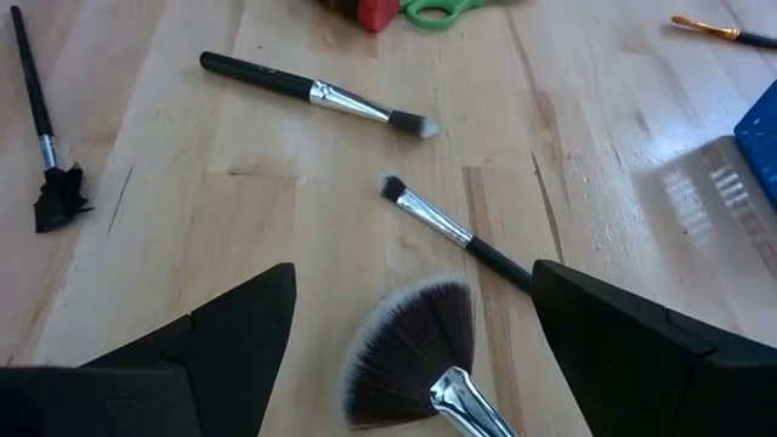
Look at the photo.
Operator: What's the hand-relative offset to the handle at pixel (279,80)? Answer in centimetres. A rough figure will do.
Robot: Left by 7 centimeters, up by 5 centimeters, forward by 13 centimeters.
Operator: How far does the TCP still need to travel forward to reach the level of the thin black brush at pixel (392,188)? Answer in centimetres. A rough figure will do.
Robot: 9 centimeters.
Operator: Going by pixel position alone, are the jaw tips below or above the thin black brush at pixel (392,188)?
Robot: Below.
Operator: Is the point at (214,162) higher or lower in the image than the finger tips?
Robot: Higher.
